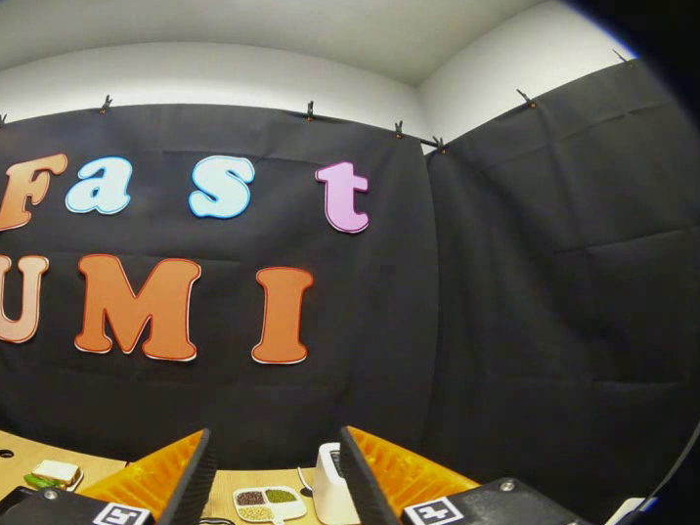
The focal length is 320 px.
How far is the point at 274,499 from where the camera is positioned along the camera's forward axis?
0.47 meters

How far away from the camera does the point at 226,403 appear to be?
705mm

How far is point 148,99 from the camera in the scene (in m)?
1.04

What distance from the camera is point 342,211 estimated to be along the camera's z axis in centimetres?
100.4

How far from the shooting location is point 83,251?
61.2cm

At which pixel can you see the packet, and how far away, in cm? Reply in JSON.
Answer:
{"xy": [54, 474], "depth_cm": 26.4}

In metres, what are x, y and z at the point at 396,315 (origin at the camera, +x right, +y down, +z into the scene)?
(0.154, 0.187, 0.989)

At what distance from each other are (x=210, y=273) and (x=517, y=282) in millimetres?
874

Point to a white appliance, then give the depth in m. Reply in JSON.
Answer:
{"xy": [331, 496], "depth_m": 0.401}

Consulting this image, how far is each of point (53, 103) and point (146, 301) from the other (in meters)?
1.38

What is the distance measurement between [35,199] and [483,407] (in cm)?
155.7

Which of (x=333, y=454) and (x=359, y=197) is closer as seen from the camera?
(x=333, y=454)

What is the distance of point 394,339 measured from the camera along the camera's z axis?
0.96 meters

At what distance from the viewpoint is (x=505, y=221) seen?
922mm

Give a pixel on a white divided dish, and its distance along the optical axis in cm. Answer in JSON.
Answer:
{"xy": [269, 502], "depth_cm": 45.8}

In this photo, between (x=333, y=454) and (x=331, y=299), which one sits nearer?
(x=333, y=454)

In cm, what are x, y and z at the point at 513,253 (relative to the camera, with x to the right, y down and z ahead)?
(51.0, -4.4, 87.2)

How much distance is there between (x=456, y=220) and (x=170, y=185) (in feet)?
3.17

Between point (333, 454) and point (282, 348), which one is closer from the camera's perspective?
point (333, 454)

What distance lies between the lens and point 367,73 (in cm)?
183.7
